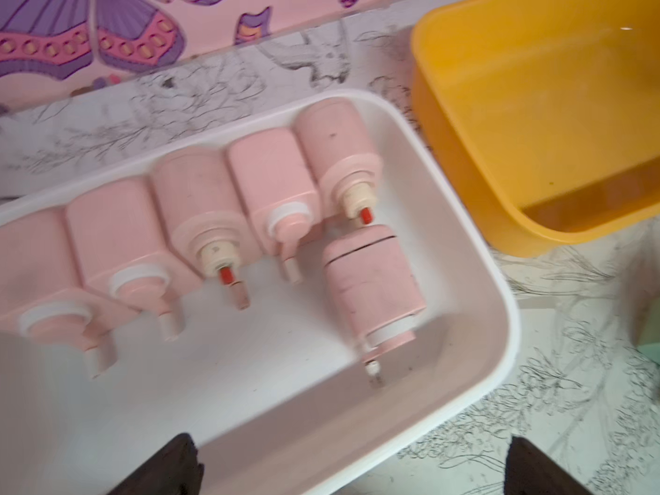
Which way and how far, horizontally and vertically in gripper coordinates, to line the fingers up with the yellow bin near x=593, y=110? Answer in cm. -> Shift 27.2 centimetres right and 8.3 centimetres up.
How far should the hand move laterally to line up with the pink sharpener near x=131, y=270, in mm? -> Close to 140 millimetres left.
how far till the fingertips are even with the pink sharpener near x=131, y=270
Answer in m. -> Around 0.118 metres to go.
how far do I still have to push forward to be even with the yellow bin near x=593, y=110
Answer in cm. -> Approximately 33.1 centimetres.
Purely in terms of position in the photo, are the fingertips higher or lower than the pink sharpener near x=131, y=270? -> In the photo, the fingertips appear lower than the pink sharpener near x=131, y=270.
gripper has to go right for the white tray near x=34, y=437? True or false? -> False
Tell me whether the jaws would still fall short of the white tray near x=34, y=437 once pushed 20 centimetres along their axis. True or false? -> False
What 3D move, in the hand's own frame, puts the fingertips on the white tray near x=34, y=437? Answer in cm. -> It's 23.8 centimetres left, 12.1 centimetres down and 9.6 centimetres forward.
